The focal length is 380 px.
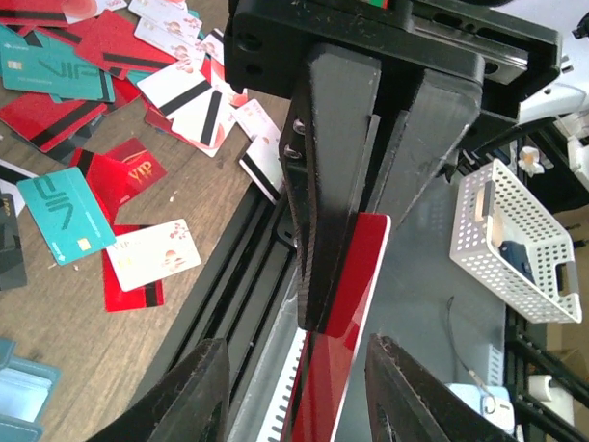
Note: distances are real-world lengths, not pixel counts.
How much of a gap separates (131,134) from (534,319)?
0.793m

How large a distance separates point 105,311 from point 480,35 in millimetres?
357

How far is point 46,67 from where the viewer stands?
38.4cm

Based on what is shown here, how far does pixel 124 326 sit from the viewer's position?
352 mm

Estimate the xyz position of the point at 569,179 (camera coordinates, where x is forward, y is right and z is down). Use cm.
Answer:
(120.7, 89.0, -13.4)

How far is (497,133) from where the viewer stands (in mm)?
137

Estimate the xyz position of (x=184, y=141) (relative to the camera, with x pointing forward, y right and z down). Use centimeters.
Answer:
(45.1, -13.1, -9.5)

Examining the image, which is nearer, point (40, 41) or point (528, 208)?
point (40, 41)

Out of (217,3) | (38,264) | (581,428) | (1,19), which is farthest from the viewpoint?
(581,428)

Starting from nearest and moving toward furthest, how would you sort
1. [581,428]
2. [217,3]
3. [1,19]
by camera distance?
[1,19]
[217,3]
[581,428]

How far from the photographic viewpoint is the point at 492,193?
65.4 cm

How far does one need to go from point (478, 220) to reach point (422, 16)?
2.013 feet

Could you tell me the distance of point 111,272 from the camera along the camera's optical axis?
0.360 meters

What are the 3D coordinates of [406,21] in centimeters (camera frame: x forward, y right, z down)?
(10.4, 3.1, -5.6)

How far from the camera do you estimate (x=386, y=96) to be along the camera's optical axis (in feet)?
0.388

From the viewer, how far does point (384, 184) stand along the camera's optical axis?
4.12 inches

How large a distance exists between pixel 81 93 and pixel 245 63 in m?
0.349

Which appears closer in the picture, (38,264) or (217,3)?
(38,264)

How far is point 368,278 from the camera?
9.7 centimetres

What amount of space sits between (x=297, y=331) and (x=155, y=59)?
0.373 meters

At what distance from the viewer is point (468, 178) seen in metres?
0.740

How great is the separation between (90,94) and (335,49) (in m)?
0.388
